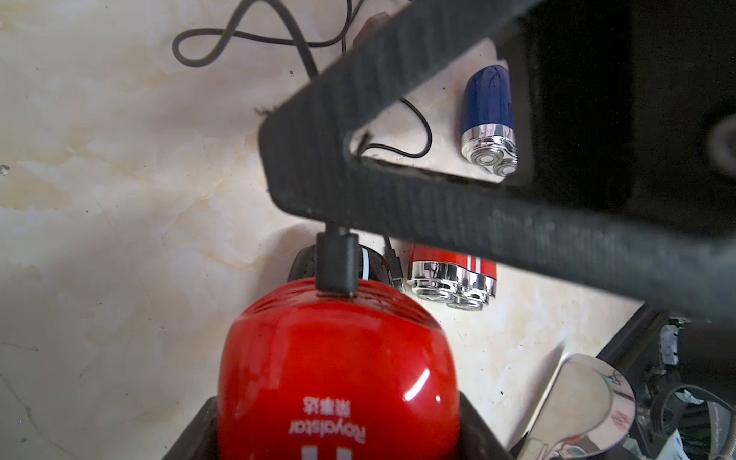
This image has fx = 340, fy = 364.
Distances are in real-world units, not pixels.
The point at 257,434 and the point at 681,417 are 39 cm apart.
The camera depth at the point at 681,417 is 32 cm.
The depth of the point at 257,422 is 7 cm.
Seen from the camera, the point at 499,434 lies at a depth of 24 cm.
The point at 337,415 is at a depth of 7 cm.
